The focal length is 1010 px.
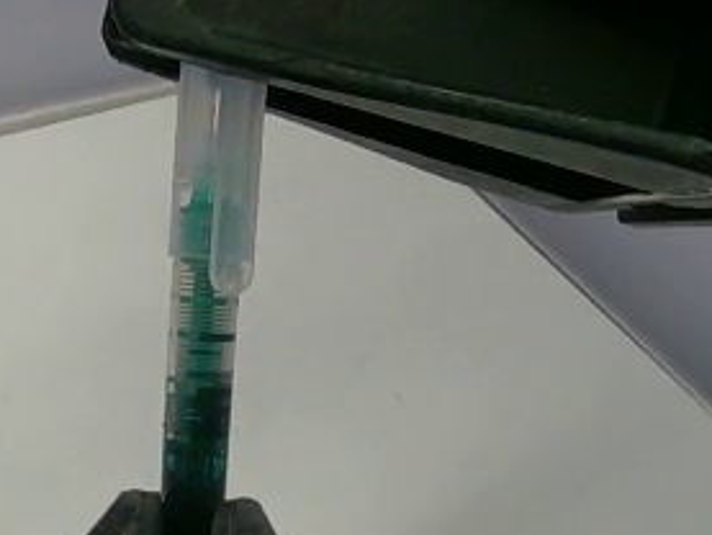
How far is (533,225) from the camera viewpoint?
82.3cm

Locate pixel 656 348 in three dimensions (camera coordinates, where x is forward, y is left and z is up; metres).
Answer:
(0.772, -0.219, -0.062)

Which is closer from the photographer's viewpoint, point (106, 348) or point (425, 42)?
point (425, 42)

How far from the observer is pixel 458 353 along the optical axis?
65.2cm

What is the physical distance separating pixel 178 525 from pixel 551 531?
46.9 cm

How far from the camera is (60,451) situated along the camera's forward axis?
489 mm

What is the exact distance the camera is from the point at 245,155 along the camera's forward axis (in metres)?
0.147

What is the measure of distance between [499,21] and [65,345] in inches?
17.48

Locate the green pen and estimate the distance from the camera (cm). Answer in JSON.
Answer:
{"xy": [194, 441], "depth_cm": 14.4}

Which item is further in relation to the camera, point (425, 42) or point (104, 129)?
point (104, 129)

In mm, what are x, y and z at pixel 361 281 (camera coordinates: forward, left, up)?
(668, -2, -10)

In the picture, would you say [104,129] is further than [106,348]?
Yes

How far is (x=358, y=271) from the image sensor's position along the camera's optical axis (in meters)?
0.673

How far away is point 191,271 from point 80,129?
563 mm

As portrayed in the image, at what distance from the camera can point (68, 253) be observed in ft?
1.934

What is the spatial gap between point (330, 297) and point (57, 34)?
245mm

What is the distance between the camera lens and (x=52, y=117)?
0.676 meters

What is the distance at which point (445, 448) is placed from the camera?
1.932ft

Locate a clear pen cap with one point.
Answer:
[214,183]
